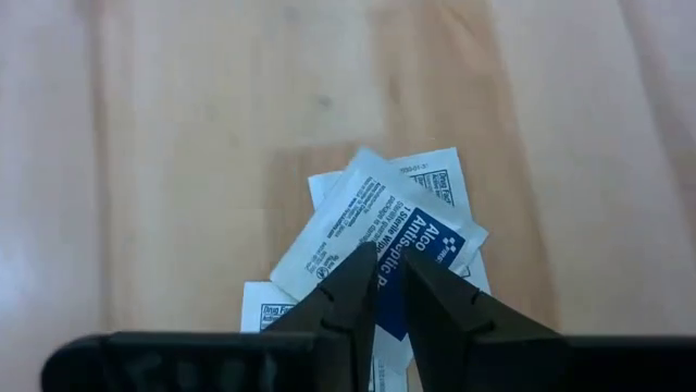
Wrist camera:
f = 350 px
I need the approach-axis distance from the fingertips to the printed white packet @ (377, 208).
0.5cm

